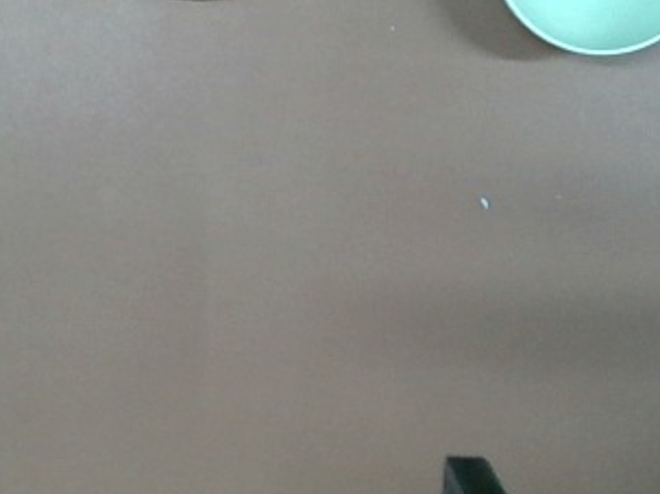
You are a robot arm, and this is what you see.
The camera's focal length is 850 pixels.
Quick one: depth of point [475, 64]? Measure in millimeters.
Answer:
~565 millimeters.
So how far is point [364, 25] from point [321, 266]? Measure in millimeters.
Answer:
~166 millimeters.
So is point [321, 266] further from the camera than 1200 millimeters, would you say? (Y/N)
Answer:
N.
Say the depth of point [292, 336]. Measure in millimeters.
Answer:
~594 millimeters.
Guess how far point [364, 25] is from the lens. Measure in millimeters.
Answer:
~557 millimeters.
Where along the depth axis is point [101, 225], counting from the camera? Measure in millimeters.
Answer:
~574 millimeters.
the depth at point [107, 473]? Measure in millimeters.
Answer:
~607 millimeters.
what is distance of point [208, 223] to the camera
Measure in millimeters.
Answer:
~577 millimeters.
